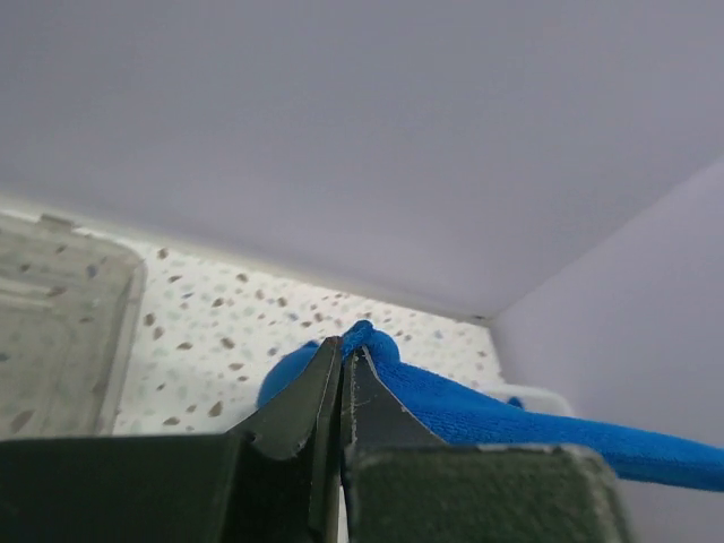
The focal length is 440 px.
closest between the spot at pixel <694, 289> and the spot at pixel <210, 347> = the spot at pixel <210, 347>
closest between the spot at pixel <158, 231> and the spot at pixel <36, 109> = the spot at pixel <36, 109>
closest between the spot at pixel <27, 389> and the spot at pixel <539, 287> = the spot at pixel <27, 389>
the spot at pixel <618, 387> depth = 808mm
